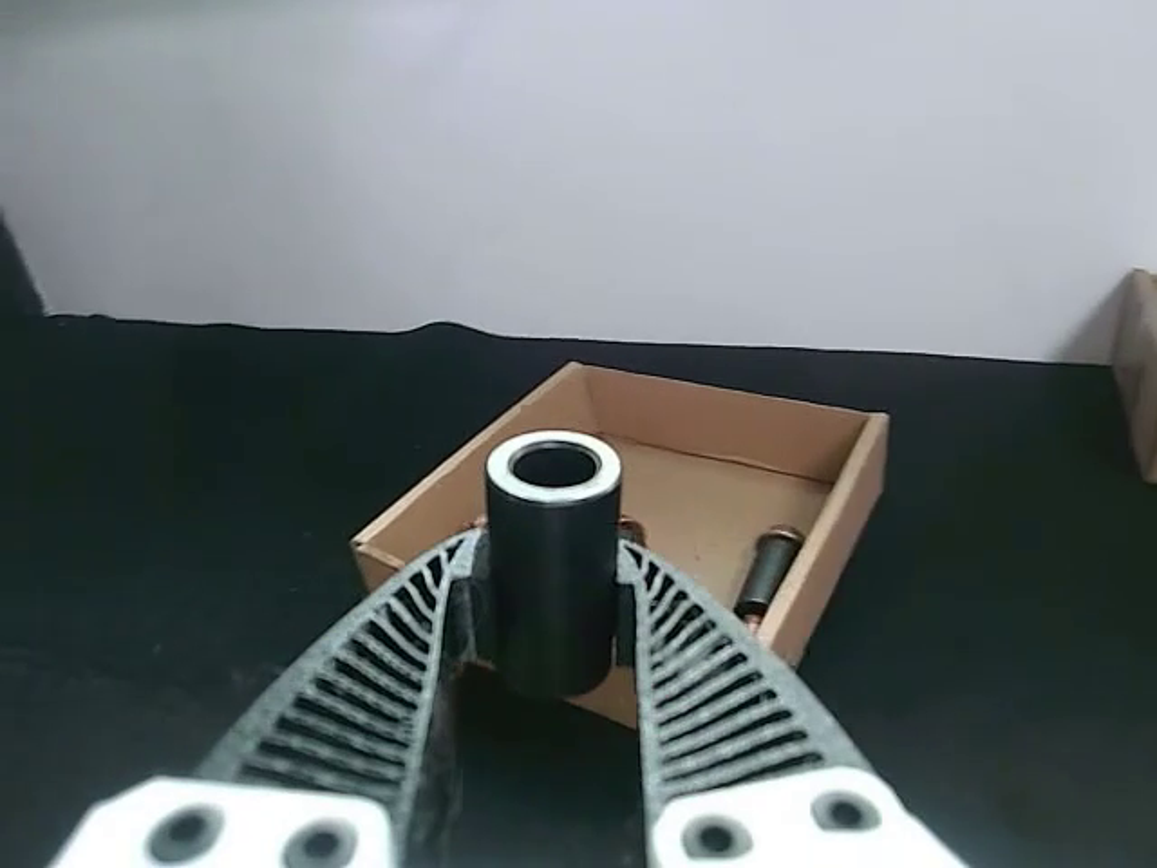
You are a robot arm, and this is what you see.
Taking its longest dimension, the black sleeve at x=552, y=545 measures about 4.1 centimetres.
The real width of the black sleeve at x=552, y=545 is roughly 1.9 centimetres.
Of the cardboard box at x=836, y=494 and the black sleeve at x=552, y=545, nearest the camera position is the black sleeve.
